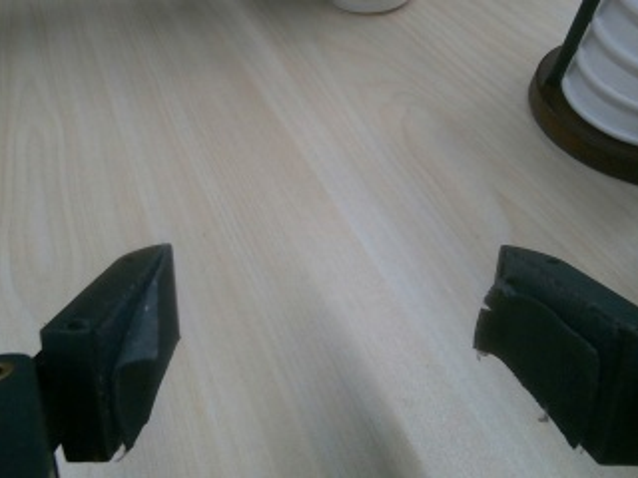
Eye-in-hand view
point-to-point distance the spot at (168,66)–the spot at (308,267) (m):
0.167
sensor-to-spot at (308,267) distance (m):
0.178
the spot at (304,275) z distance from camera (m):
0.176
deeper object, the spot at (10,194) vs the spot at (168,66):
spot at (168,66)
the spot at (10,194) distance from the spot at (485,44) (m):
0.277
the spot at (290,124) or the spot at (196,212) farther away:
spot at (290,124)
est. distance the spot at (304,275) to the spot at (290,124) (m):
0.092
